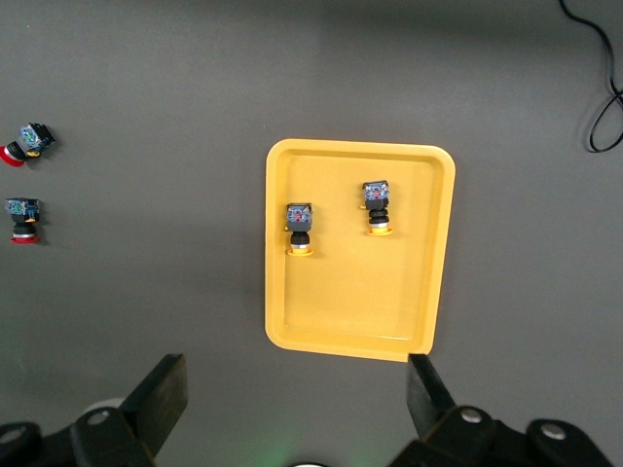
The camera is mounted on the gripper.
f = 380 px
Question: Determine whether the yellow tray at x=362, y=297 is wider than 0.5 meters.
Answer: No

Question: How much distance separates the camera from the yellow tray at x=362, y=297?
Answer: About 60.3 centimeters

